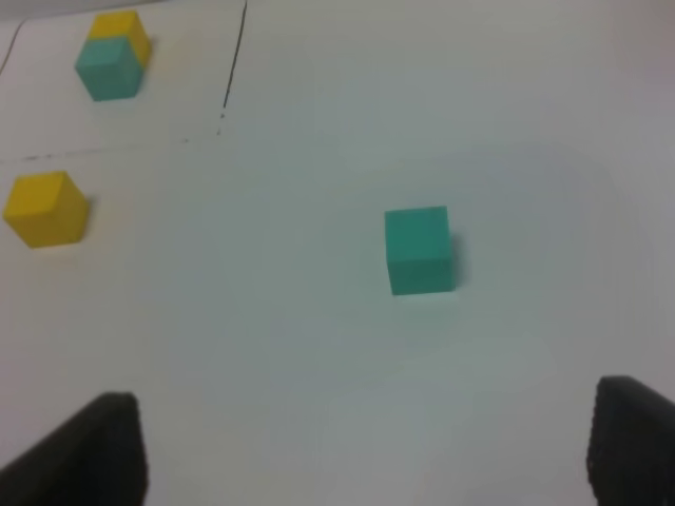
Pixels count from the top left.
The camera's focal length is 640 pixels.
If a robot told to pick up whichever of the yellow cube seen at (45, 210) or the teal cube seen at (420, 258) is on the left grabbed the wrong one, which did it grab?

the teal cube

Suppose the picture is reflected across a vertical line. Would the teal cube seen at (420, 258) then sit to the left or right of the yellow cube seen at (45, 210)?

left

